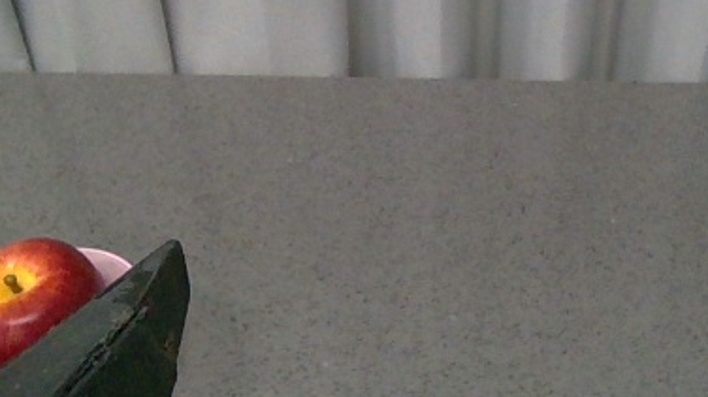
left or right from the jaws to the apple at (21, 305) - left
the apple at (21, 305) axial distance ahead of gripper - 19.1 cm
